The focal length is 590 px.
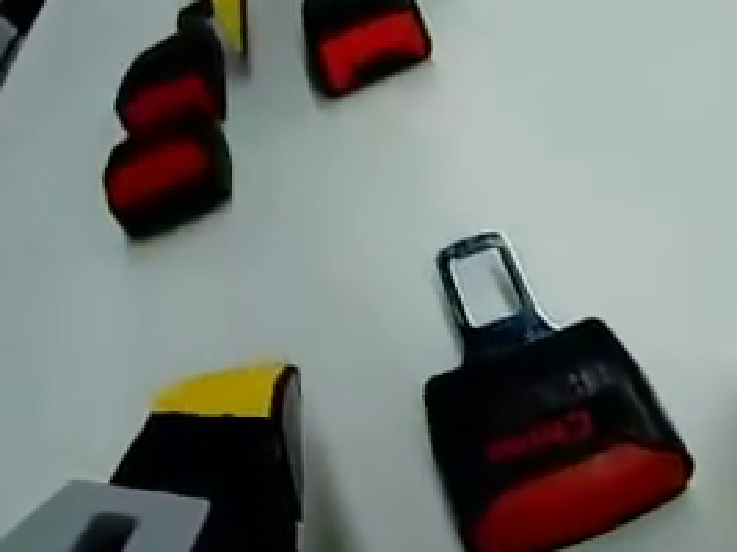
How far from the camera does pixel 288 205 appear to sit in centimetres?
21.3

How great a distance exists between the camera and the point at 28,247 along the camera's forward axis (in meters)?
0.258

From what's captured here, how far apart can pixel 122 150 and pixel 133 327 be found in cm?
6.9

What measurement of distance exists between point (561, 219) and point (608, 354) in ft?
0.216

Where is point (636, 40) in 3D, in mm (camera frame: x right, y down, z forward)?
(106, -92, 202)

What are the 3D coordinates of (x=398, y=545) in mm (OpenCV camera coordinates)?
(4, 67, 133)

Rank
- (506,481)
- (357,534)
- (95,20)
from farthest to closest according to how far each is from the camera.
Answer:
(95,20)
(357,534)
(506,481)

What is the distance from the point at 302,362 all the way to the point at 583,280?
0.277 feet

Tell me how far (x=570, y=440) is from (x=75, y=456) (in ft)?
0.530

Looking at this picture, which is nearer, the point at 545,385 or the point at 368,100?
the point at 545,385

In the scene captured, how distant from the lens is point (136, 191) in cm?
21.3

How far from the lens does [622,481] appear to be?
100 millimetres

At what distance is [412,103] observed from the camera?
0.223 metres

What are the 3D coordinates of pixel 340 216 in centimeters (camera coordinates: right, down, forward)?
(-0.9, -2.0, 20.1)

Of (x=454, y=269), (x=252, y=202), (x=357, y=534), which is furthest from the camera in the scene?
(x=252, y=202)

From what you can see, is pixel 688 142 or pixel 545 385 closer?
pixel 545 385

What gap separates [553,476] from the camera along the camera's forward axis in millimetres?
104

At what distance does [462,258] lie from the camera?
0.167 m

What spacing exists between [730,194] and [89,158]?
294 mm

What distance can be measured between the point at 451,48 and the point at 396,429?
166mm

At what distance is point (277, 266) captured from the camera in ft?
0.650

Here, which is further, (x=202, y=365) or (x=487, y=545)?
(x=202, y=365)

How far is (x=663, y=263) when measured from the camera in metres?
0.148
